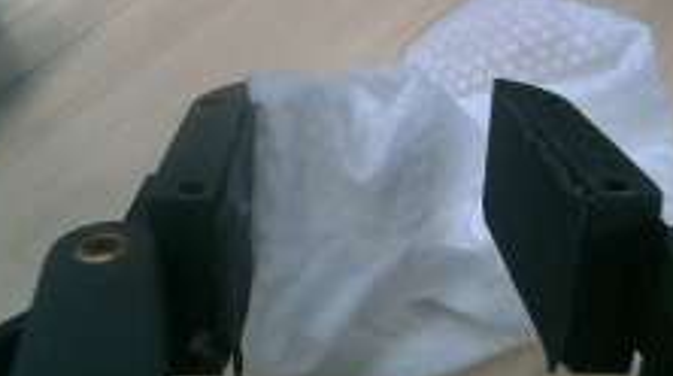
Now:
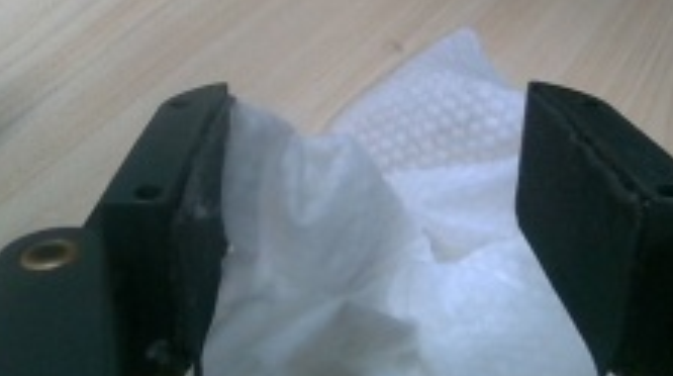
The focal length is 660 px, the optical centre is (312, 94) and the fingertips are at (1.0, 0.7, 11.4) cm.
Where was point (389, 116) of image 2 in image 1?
[467, 40]
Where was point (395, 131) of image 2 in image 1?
[474, 55]
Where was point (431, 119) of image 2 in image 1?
[513, 41]
